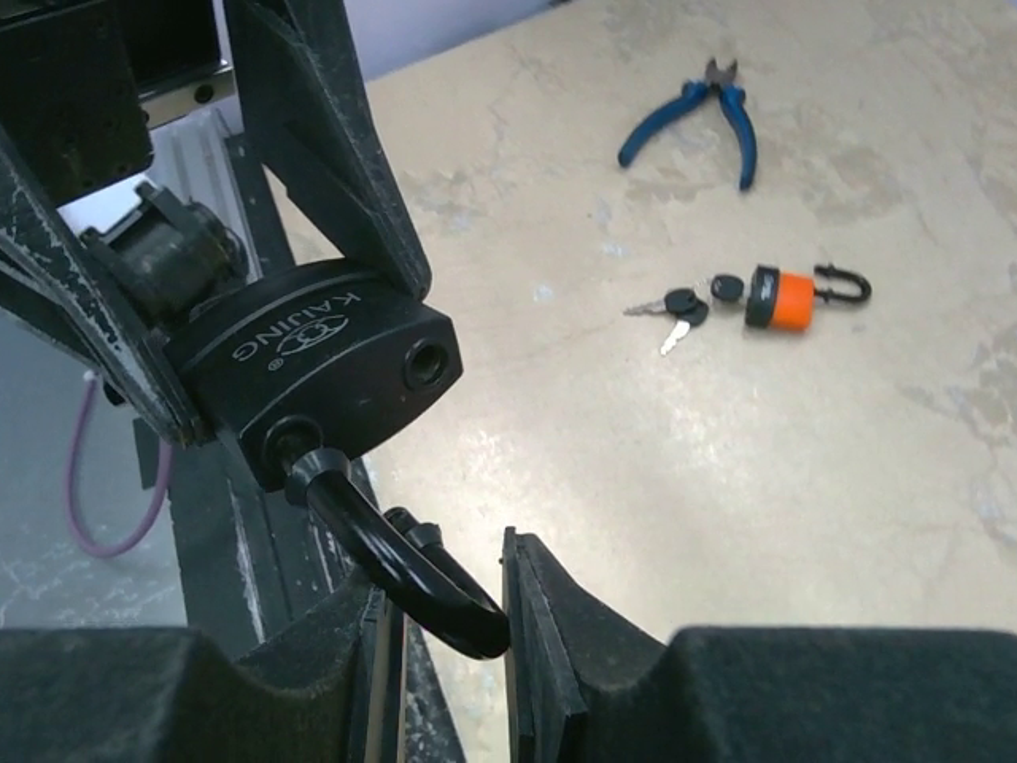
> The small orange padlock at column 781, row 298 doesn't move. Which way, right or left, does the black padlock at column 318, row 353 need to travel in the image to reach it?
right
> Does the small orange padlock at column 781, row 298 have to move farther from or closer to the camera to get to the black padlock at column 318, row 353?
closer
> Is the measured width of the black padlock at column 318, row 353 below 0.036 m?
no
